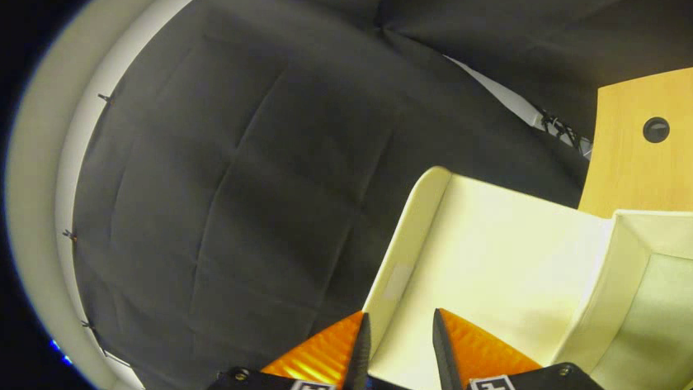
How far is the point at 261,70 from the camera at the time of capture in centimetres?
70.4

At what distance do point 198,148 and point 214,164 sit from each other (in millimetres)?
88

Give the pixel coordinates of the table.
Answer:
(657,162)

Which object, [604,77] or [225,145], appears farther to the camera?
[225,145]

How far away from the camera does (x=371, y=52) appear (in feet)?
2.213

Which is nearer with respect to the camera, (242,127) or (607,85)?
(607,85)

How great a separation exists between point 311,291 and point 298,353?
2.136 ft

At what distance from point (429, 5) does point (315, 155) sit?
53.7cm

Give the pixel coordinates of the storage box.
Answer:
[492,270]

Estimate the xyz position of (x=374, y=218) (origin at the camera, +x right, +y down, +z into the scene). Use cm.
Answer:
(7.1, 7.0, 70.1)

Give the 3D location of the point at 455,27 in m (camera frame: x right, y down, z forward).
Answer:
(0.245, -0.496, 0.522)

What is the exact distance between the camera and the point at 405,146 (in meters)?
0.688

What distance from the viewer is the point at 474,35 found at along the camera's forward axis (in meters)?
0.512

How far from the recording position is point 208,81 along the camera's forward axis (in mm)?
711

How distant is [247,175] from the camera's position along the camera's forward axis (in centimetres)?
70.7

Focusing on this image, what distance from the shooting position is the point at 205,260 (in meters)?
0.704

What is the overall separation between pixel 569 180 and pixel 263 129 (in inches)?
38.11

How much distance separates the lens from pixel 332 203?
0.704 m
